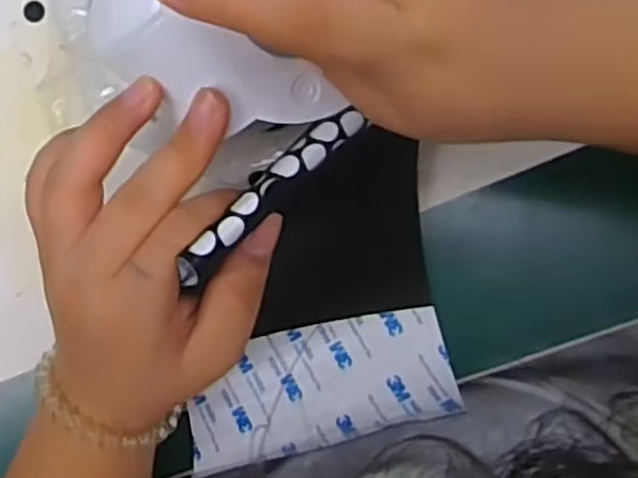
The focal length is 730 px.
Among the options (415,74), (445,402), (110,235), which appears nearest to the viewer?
(415,74)

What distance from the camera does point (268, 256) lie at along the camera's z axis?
0.835ft

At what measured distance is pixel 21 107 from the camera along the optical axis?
0.34 metres

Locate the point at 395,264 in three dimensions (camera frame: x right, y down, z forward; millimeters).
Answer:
(34, 12, 336)

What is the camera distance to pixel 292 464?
16.18 inches

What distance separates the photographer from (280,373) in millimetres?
343

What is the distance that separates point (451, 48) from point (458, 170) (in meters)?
0.16

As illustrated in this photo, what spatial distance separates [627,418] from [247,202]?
0.581ft

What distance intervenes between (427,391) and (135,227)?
6.39 inches

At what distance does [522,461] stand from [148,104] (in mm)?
202

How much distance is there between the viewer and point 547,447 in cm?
30.3

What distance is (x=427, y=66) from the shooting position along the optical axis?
192mm

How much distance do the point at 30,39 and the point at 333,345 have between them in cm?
20.8

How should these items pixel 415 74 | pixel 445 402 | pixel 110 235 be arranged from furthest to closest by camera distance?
pixel 445 402, pixel 110 235, pixel 415 74

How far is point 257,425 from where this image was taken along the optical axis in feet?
1.10

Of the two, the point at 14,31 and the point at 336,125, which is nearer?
the point at 336,125

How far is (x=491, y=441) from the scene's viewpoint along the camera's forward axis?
0.33 meters

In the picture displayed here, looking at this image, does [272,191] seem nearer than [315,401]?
Yes

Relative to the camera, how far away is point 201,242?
22.5cm

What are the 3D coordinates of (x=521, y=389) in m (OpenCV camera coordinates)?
(0.093, 0.070, 0.350)

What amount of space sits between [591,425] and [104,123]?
0.22 meters

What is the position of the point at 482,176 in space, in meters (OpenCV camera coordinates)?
(0.073, -0.028, 0.345)

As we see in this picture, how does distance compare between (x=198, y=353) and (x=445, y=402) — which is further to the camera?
(x=445, y=402)
